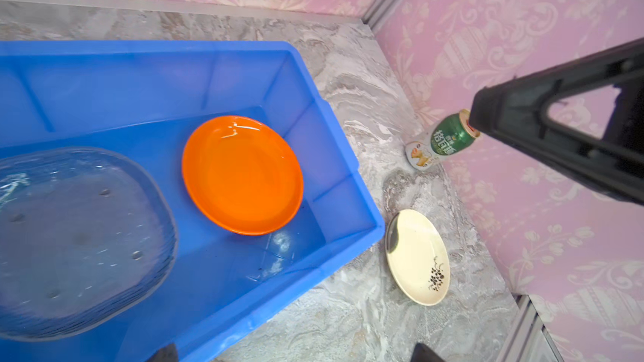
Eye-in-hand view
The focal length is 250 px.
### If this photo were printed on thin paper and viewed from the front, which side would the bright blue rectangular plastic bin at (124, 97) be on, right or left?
Left

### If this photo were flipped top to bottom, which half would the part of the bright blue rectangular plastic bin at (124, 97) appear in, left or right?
Left

